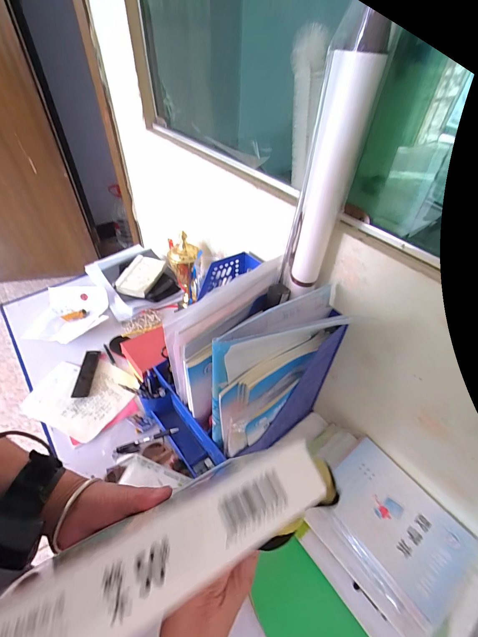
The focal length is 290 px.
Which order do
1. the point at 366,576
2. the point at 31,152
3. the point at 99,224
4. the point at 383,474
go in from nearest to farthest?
the point at 366,576
the point at 383,474
the point at 31,152
the point at 99,224

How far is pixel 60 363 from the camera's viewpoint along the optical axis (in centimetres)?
73.9

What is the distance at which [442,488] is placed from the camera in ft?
1.566

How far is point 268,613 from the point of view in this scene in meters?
0.442

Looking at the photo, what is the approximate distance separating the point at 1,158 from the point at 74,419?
1321mm

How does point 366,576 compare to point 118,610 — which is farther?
point 366,576

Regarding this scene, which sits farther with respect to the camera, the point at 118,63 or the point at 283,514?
the point at 118,63

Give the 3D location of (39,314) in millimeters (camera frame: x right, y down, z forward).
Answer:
(-584, -12, 859)

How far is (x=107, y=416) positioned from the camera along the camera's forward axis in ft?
2.138

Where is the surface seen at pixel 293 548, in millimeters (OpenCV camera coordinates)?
(91, 386, 492)

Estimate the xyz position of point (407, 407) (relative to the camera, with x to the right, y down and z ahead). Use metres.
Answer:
(0.264, 0.139, 0.459)

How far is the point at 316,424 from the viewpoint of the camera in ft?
2.159

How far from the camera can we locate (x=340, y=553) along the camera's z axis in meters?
0.466

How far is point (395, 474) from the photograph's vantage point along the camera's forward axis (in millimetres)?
520

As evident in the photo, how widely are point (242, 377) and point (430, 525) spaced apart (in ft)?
1.270

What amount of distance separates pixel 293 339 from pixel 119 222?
68.00 inches

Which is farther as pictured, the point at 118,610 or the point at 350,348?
the point at 350,348

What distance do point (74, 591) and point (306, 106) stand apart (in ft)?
1.605

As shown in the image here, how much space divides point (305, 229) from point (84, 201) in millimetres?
1408

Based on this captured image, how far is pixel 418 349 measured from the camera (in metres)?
0.410

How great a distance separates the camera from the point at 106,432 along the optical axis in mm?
624

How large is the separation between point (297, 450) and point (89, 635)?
0.118 metres

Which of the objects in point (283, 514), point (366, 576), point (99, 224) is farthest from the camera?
point (99, 224)
